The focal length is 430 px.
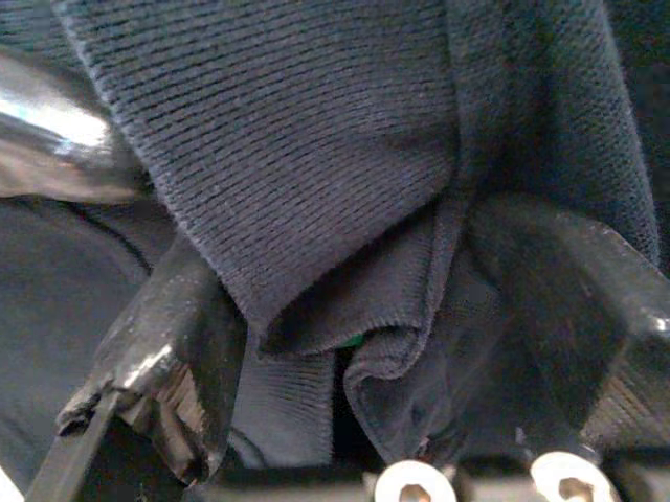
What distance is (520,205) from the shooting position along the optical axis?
0.08 m

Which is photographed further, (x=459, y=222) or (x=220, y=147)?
(x=459, y=222)

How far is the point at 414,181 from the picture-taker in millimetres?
78

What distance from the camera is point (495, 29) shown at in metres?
0.07

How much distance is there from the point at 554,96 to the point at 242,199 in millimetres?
55

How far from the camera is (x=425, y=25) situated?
67mm

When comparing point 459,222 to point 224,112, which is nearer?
point 224,112

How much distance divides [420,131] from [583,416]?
2.08 inches

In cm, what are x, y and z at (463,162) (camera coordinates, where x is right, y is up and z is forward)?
(2.3, 1.6, 7.9)

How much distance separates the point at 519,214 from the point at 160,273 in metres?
0.06

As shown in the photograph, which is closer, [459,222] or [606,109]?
[606,109]

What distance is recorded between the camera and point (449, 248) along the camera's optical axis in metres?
0.09

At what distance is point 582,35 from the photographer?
2.50 inches

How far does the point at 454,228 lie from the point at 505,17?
39mm

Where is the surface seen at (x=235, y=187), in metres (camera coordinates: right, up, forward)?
(-0.015, 0.009, 0.062)

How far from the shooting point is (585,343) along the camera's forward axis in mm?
62

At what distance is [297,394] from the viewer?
0.10 meters

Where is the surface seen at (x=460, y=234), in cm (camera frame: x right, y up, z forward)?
(2.6, 0.3, 9.1)

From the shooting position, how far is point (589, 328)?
0.06m
